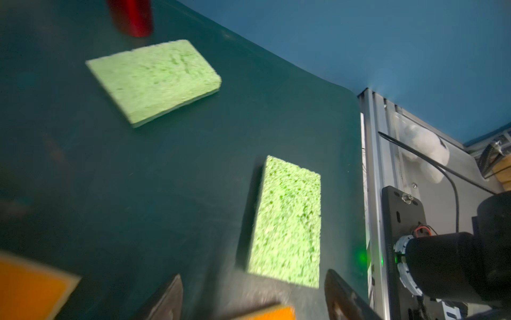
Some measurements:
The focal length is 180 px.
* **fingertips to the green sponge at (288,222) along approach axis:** 8.5 centimeters.
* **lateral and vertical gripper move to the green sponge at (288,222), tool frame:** Right by 4.0 centimeters, then down by 3.5 centimeters.
